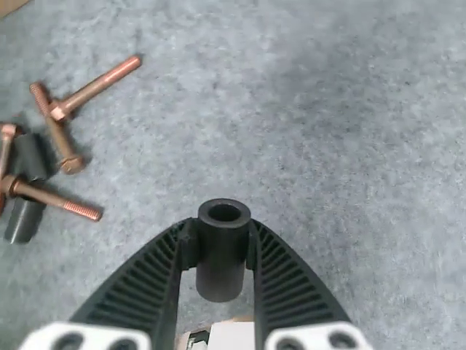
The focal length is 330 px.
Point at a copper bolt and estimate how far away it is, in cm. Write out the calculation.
Position in the image: (60, 109)
Opposite edges: (51, 114), (137, 57)
Size in the image = sqrt((137 - 51)^2 + (114 - 57)^2) = 103 px
Physical size: about 7.6 cm
Distance = focal length * physical size / size in the image = 330 * 7.6 / 103 = 24.3 cm
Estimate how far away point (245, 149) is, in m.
0.255
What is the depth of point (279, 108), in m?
0.253
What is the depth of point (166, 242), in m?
0.116
